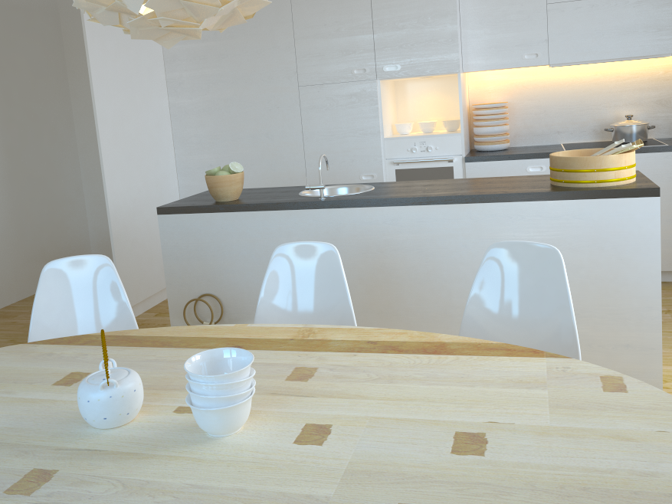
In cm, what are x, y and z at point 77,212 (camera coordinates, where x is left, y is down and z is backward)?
(243, -37, -636)

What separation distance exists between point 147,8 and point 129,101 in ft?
11.9

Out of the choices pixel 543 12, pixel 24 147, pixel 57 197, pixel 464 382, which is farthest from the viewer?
pixel 57 197

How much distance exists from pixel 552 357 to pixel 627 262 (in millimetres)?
1400

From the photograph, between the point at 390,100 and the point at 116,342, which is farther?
the point at 390,100

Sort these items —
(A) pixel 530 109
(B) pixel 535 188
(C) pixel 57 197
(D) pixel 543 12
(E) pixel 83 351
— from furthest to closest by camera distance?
1. (C) pixel 57 197
2. (A) pixel 530 109
3. (D) pixel 543 12
4. (B) pixel 535 188
5. (E) pixel 83 351

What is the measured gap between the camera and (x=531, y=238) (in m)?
3.04

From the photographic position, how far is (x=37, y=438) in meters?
1.57

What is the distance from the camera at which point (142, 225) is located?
196 inches

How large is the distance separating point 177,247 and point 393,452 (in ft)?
7.88

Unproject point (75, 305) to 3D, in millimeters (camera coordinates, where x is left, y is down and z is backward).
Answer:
(1026, 208, -2693)

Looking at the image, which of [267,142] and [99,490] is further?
[267,142]

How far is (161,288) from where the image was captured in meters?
5.23

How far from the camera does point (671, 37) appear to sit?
445cm

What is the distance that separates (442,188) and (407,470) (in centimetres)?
221

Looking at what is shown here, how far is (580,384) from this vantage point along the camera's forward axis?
1.60m

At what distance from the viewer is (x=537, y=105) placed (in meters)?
5.14

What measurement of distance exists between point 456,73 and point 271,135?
4.79ft

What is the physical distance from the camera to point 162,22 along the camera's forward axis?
4.57ft

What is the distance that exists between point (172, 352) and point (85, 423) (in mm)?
438

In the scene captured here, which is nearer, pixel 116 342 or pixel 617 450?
pixel 617 450

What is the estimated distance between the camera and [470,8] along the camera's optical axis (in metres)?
4.74

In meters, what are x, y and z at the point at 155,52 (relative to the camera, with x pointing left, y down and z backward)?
(1.39, -1.54, -5.14)
